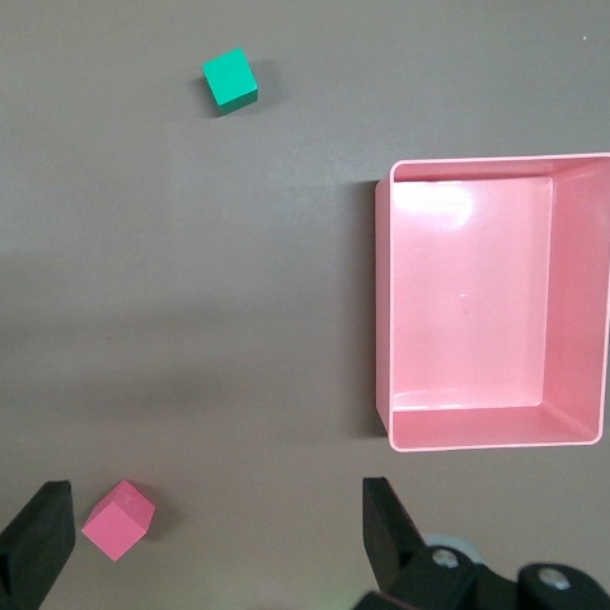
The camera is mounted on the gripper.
Compute the depth of the green cube at x=229, y=75 in camera coordinates. Give it in m. Number only.
0.554

Ignore everything else; how wide is the green cube at x=229, y=75? Give it in m. Number only.
0.049

